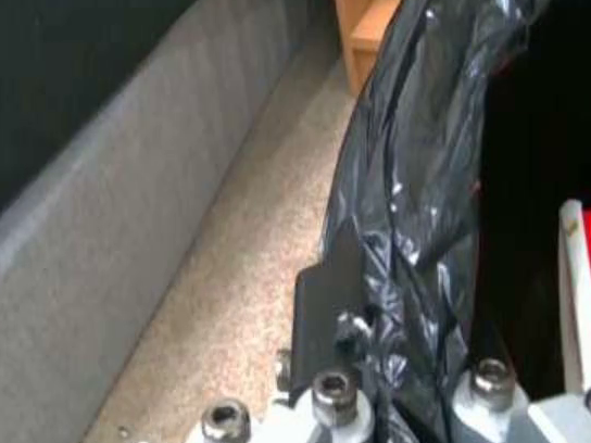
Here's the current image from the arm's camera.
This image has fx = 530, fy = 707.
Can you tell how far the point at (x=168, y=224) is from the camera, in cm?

59.5 centimetres

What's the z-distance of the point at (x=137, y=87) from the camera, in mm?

510 millimetres

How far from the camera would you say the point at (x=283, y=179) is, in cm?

67.6 centimetres

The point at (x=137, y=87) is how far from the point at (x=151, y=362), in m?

0.213 metres

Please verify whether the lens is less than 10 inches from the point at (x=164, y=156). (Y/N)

N

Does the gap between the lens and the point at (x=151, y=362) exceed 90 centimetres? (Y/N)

N

